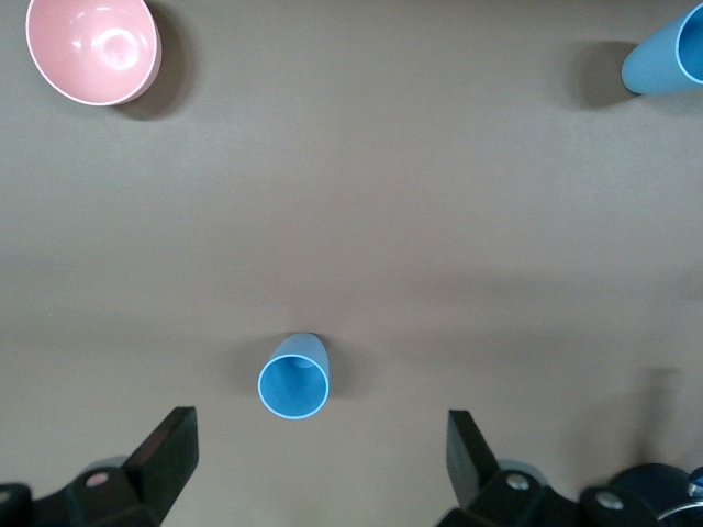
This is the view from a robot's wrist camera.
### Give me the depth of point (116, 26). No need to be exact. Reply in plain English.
478 millimeters or so.

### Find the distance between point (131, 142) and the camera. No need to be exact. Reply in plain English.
Estimated at 514 millimeters.

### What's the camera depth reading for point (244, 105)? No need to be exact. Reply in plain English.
Close to 507 millimeters.

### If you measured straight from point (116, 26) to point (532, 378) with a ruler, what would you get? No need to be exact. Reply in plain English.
Best guess: 674 millimeters.

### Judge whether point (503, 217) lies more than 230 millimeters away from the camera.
yep

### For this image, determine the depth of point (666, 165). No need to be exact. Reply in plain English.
I'd say 525 millimeters.

